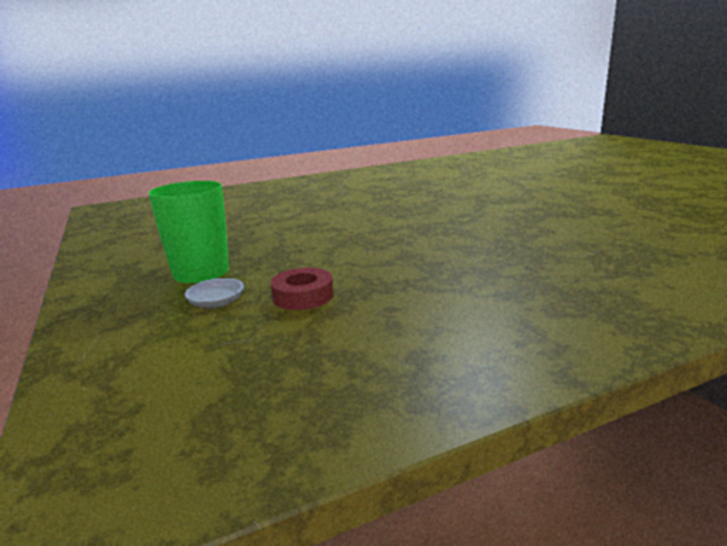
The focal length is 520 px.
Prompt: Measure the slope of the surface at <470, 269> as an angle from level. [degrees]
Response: 0

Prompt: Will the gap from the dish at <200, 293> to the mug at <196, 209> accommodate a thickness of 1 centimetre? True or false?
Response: true

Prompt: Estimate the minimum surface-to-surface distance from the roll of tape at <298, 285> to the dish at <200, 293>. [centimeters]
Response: 3

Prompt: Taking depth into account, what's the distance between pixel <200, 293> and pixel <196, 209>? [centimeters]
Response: 9

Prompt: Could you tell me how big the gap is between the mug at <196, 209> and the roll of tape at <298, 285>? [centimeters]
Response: 9

